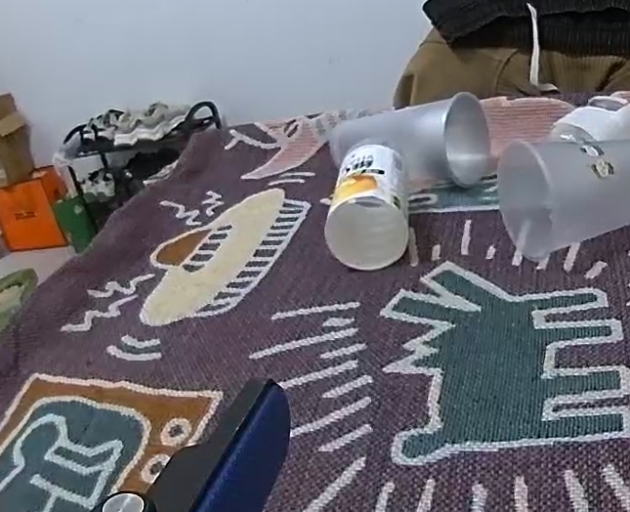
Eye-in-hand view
Find the distance between the dark garment near column 592, row 11 and the camera.
Seen from the camera, the dark garment near column 592, row 11 lies at a depth of 0.715 metres.

Is the patterned purple cloth near column 289, row 367 further away from the camera than the grey cup near column 421, row 140? (Y/N)
N

Depth reading at the spot at pixel column 283, row 378?
By my estimate, the spot at pixel column 283, row 378 is 0.375 metres from the camera.

Report the depth value at the yellow-labelled cup near column 369, row 203.
The depth at the yellow-labelled cup near column 369, row 203 is 0.431 metres.

